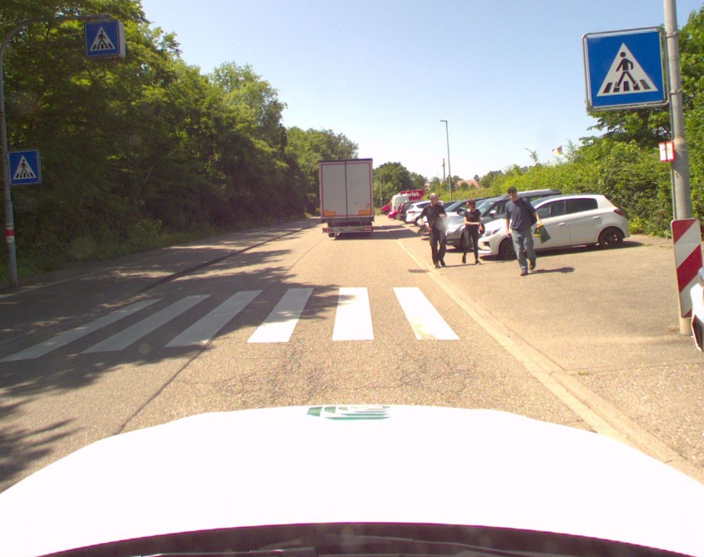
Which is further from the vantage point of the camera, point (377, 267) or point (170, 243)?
point (170, 243)

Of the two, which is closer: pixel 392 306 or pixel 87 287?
pixel 392 306

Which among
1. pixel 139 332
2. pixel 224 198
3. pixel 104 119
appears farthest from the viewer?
pixel 224 198

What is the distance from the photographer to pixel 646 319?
6064 millimetres

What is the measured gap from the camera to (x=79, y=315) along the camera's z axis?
920 cm

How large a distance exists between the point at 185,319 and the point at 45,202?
12514 millimetres

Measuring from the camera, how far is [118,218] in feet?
76.1

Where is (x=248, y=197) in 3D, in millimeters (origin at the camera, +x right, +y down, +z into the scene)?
(-8850, -6820, 42690)

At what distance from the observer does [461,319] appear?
23.5ft

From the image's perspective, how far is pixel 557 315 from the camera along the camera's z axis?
22.8 feet

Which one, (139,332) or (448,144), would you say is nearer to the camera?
(139,332)

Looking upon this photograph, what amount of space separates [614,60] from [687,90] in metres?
21.2

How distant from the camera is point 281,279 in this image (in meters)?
11.5

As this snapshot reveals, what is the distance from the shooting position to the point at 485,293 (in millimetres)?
9011

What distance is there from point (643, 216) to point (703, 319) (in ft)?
42.7

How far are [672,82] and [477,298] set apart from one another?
21522 mm

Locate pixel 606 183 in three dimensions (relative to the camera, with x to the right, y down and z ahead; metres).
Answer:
(8.19, -3.05, 16.49)

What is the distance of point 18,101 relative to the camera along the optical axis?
1630 centimetres

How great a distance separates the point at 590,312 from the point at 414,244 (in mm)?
13418

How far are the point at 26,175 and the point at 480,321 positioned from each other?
34.6ft

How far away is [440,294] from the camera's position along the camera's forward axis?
9.27m

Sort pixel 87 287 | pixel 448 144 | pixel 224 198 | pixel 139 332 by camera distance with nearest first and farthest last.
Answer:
pixel 139 332 < pixel 87 287 < pixel 224 198 < pixel 448 144

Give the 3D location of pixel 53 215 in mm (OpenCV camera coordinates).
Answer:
(-10093, -2116, 16961)
